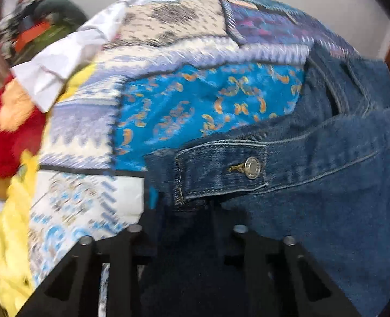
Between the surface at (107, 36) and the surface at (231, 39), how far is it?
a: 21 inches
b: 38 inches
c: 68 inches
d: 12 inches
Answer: d
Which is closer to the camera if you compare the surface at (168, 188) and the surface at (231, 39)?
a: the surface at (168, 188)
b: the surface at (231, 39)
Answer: a
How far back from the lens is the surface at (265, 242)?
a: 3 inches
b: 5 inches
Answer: a
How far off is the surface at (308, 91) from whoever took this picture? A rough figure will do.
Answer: 5 inches
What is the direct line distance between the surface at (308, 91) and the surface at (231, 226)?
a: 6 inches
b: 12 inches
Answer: a
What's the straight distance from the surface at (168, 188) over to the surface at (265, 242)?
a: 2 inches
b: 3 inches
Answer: b
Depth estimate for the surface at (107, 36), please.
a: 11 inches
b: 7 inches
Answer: a
